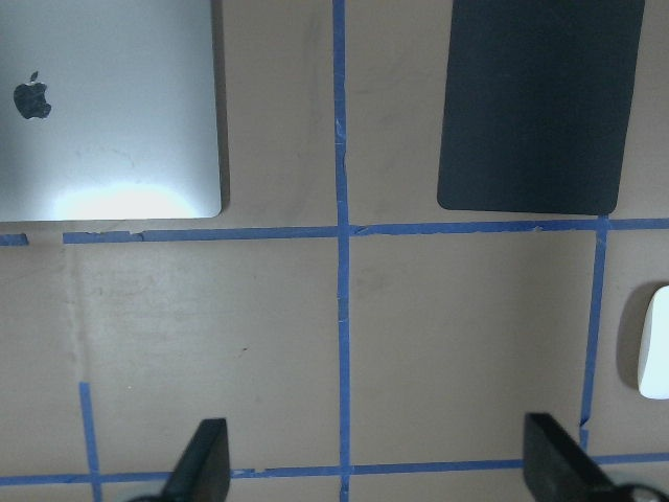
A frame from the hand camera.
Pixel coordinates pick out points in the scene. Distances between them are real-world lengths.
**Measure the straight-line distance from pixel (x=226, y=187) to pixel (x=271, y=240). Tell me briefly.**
6.1 centimetres

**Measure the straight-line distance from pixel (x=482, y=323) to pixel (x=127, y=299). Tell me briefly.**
33.2 centimetres

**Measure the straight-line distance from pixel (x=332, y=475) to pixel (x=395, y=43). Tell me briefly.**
41.0 centimetres

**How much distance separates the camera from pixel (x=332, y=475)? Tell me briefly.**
Somewhere near 48.6 centimetres.

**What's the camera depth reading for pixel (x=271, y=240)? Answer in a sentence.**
It's about 43.9 centimetres away.

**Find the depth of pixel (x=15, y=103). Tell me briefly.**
About 40.4 centimetres.

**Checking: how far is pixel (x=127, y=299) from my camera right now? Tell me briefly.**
Maybe 44.7 centimetres.

